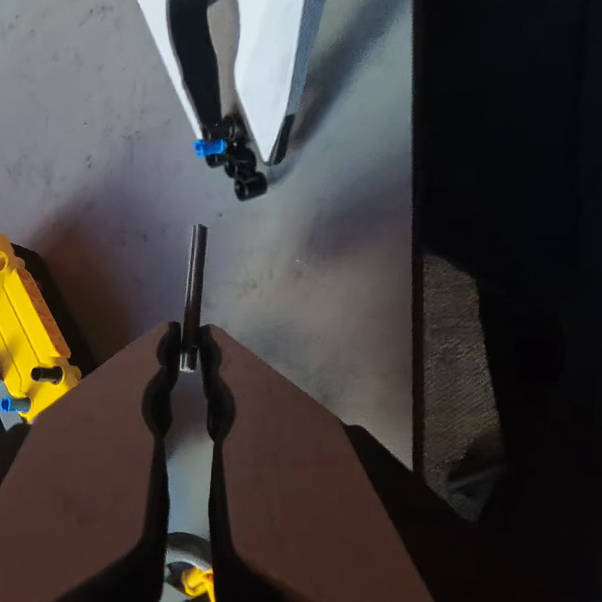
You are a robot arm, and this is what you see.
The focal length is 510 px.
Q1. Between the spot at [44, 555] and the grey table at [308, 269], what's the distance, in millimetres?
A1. 120

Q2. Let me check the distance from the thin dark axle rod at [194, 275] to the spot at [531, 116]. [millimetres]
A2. 180

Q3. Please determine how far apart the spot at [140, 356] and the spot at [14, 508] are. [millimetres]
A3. 47

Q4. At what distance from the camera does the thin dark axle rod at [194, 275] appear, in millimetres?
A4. 146

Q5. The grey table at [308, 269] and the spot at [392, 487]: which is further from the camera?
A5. grey table at [308, 269]

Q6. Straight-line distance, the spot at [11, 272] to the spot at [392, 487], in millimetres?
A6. 142

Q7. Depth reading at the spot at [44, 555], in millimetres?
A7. 61

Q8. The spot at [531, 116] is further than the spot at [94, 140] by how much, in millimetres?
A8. 54

